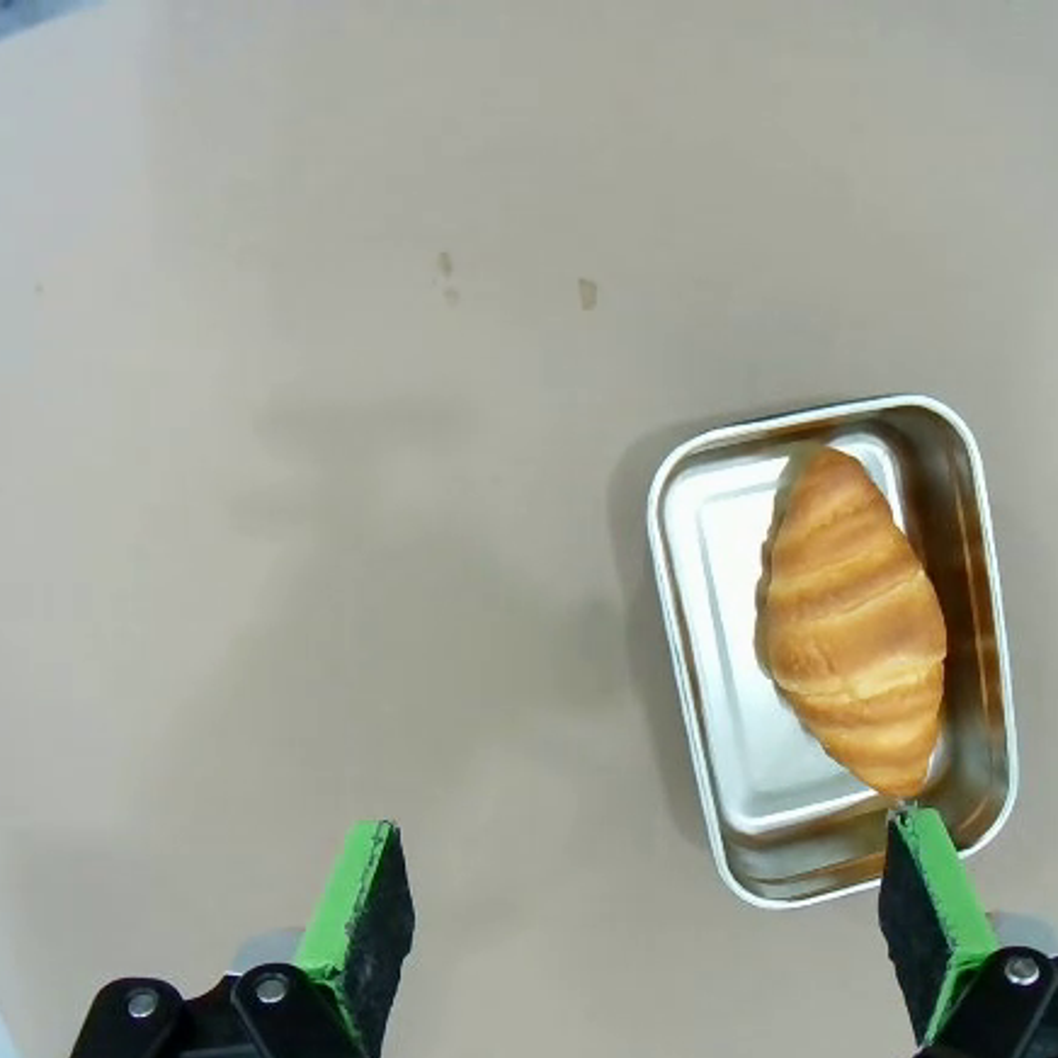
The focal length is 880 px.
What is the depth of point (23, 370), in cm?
32.5
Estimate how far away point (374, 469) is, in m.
0.343
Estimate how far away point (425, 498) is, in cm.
34.7
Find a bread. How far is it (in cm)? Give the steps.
Position in the image: (850, 607)
Edges: (844, 762), (863, 471)
Size in pixels = √((863 - 844)² + (762 - 471)²) = 292 px
Real size ≈ 11.5 cm
Distance from the camera = focal length × real size / size in pixels = 880 × 11.5 / 292 = 34.7 cm
